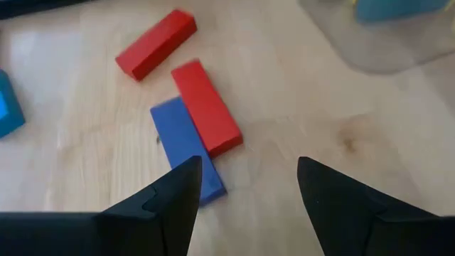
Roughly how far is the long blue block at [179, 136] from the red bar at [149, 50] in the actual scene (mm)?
86 millimeters.

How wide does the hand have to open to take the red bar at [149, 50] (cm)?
2.8 centimeters.

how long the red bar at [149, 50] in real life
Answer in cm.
7.7 centimeters.

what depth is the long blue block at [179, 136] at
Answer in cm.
15.3 centimeters.

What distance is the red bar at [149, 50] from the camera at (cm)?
19.1 centimeters.

